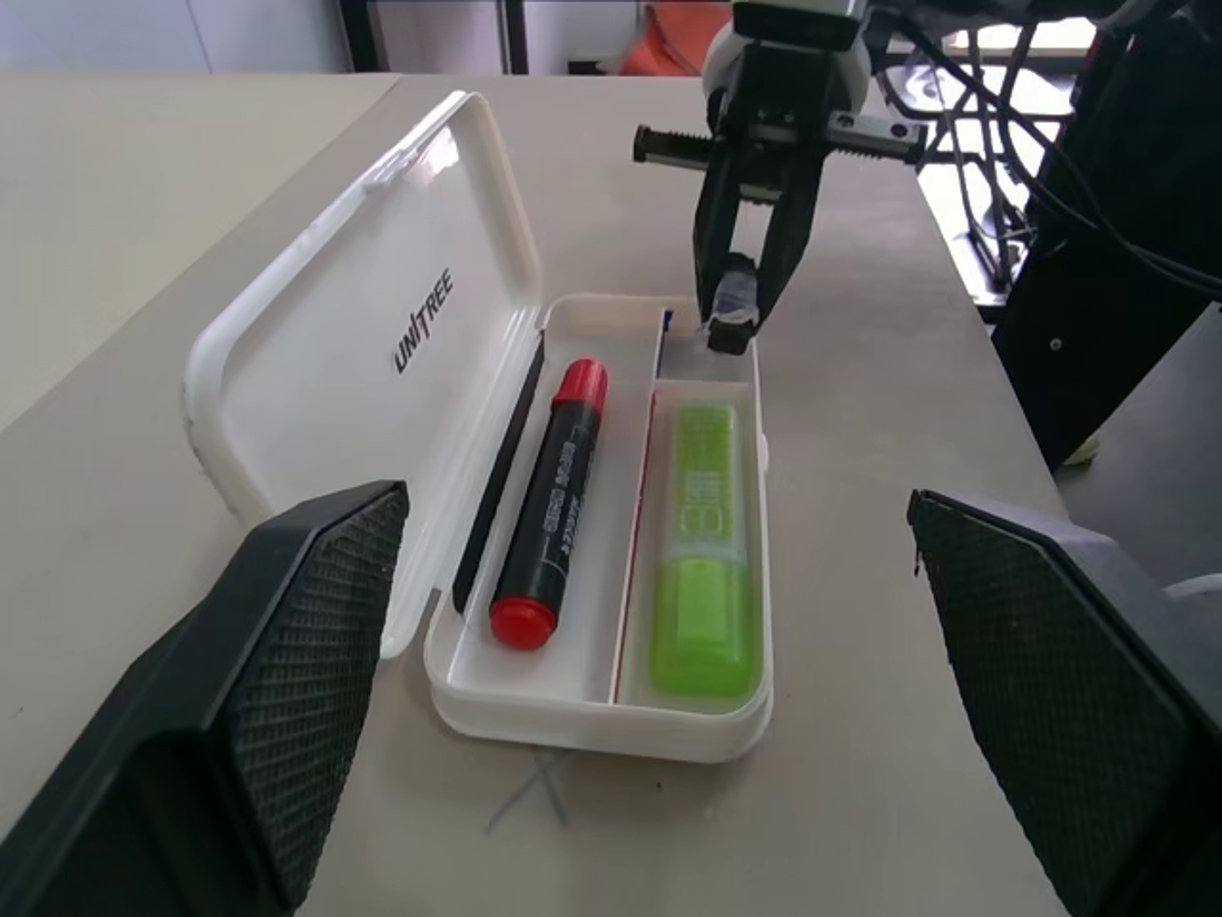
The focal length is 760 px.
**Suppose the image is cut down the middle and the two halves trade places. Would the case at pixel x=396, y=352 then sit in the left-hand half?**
no

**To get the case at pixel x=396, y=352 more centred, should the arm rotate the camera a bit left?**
yes

